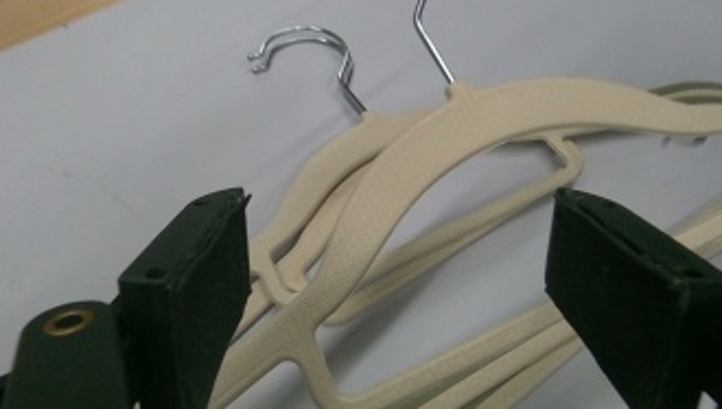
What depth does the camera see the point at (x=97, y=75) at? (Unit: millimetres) Maybe 242 millimetres.
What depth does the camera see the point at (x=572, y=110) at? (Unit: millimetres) Maybe 144 millimetres.
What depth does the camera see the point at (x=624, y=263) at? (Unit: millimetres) Maybe 78 millimetres.
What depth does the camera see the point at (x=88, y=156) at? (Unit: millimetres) Maybe 214 millimetres.
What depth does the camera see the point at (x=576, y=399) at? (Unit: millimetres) Maybe 173 millimetres.
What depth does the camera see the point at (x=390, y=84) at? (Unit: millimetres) Maybe 256 millimetres.
